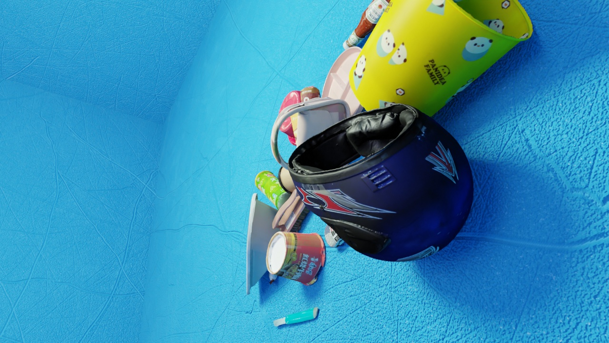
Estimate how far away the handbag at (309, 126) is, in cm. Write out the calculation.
Edge pixels: (275, 160), (343, 100)
Real size across the view ≈ 21.8 cm
Apparent size = sqrt((343 - 275)^2 + (160 - 100)^2) = 91 px
Focal length ≈ 440 px
Depth = focal length * real size / apparent size = 440 * 21.8 / 91 = 105.4 cm
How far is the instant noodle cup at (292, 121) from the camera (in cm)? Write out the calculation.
Edge pixels: (316, 87), (289, 141)
Real size across the view ≈ 18.9 cm
Apparent size = sqrt((316 - 289)^2 + (141 - 87)^2) = 60 px
Depth = focal length * real size / apparent size = 440 * 18.9 / 60 = 138.6 cm
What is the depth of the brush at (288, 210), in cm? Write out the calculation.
Edge pixels: (298, 193), (272, 228)
Real size across the view ≈ 12.2 cm
Apparent size = sqrt((298 - 272)^2 + (228 - 193)^2) = 44 px
Depth = focal length * real size / apparent size = 440 * 12.2 / 44 = 122.0 cm
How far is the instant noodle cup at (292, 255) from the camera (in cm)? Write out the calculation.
Edge pixels: (265, 258), (325, 258)
Real size across the view ≈ 15.4 cm
Apparent size = 325 - 265 = 60 px
Depth = focal length * real size / apparent size = 440 * 15.4 / 60 = 112.9 cm
